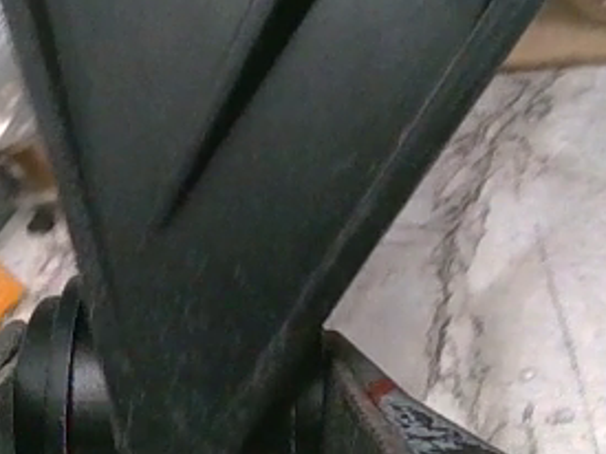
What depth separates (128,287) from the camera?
0.106 meters

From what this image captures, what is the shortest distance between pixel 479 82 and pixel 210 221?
3.4 centimetres

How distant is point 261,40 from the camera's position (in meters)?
0.096

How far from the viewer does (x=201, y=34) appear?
0.327ft

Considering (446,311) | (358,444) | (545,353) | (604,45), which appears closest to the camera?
(358,444)

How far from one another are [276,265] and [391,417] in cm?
2.2

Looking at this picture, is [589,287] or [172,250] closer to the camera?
[172,250]

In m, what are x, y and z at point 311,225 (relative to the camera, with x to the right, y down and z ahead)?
(0.001, 0.000, 0.102)

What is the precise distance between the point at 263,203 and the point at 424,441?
32 mm

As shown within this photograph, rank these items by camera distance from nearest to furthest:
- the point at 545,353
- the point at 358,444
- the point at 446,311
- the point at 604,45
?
the point at 358,444 < the point at 545,353 < the point at 446,311 < the point at 604,45

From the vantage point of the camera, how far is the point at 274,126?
100 millimetres

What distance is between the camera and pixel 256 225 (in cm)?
10.3

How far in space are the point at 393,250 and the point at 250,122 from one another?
30.1 centimetres

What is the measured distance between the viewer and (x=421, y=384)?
0.335m

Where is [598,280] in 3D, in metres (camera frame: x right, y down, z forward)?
(0.107, 0.020, 0.332)

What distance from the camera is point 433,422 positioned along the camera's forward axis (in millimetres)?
103

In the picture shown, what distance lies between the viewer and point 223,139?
0.332 ft

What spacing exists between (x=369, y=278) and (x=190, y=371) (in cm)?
28.9

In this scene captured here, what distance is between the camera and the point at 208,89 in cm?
10.0

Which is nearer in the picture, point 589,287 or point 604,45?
point 589,287

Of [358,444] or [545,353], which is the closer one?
[358,444]

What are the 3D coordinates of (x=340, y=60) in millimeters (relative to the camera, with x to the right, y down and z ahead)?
(4, -19, 98)

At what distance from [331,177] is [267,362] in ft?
0.079
